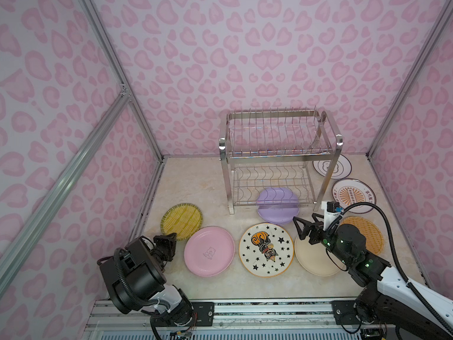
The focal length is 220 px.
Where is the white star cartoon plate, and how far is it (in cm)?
(266, 249), 88.6 cm
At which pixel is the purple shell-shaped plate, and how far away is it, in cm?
(276, 204), 103.5 cm
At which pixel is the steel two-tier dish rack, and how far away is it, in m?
(271, 148), 1.243 m
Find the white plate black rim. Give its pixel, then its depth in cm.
(343, 167), 116.2 cm
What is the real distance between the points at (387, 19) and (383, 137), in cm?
54.3
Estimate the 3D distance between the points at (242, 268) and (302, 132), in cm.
71.0
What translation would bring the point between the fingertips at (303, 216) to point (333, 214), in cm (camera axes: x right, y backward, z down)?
6.6, 11.1, -2.6
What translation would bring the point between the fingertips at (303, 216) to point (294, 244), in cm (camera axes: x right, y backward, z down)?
-1.4, -9.4, 13.0
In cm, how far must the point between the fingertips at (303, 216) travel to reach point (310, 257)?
19.5
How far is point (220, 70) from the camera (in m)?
0.915
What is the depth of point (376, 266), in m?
0.580
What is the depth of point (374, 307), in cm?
62.7
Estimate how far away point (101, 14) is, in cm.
75.8
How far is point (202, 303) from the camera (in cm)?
76.7
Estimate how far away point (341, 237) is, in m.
0.584
